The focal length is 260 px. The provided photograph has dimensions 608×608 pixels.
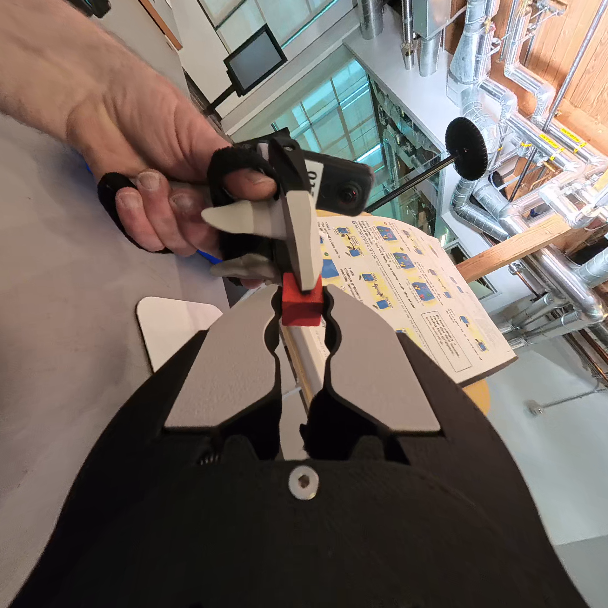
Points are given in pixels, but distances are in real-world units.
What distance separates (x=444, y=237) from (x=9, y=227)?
4.992 m

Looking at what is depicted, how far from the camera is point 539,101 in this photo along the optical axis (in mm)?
2308

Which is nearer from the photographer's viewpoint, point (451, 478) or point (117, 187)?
point (451, 478)

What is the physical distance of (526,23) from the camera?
2.141m

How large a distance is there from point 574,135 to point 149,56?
334.1 cm

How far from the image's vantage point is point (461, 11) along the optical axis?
2772mm

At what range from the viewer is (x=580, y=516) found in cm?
305.1

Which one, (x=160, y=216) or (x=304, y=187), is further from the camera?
(x=160, y=216)

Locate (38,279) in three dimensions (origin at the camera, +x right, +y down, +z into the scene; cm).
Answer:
(-24.1, -2.2, 23.3)

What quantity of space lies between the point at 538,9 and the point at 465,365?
3791 millimetres

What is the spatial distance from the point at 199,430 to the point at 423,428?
0.055m

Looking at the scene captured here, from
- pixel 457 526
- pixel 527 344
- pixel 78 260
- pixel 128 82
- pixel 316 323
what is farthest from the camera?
pixel 527 344

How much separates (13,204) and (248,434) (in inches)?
13.46

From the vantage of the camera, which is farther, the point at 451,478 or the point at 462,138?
the point at 462,138

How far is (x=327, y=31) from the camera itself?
4095mm

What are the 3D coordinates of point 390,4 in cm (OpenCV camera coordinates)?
(131.8, -452.5, 385.5)

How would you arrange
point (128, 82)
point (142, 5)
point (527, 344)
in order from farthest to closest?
point (527, 344), point (142, 5), point (128, 82)

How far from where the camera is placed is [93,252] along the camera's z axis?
0.296 metres

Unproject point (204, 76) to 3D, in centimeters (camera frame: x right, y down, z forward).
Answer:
(-153.0, -352.3, 396.8)

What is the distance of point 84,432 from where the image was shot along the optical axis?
20.8 centimetres

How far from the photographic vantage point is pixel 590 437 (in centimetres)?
317.7

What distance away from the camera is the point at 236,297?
541 millimetres

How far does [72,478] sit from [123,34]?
48.20 inches
